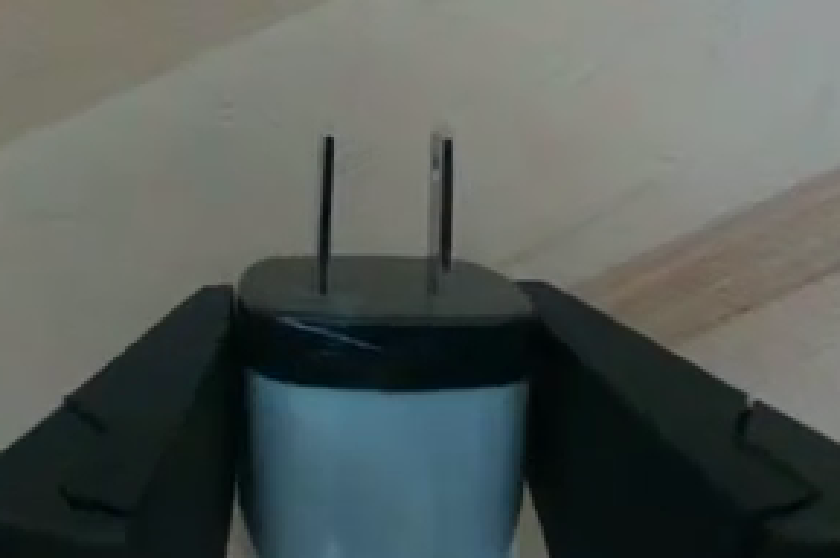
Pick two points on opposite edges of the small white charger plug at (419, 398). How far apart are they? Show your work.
Actual span ≈ 2.5 cm
Edge pixels: (245, 398), (527, 398)
Span in the image = 527 - 245 = 282 px
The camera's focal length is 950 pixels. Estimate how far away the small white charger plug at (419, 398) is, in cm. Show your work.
Depth = focal length * actual span / span in the image = 950 * 2.5 / 282 = 8.4 cm
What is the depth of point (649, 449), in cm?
7.1
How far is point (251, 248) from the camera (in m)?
0.10
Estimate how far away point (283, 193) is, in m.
0.10
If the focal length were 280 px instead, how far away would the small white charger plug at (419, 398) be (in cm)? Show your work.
Depth = focal length * actual span / span in the image = 280 * 2.5 / 282 = 2.5 cm
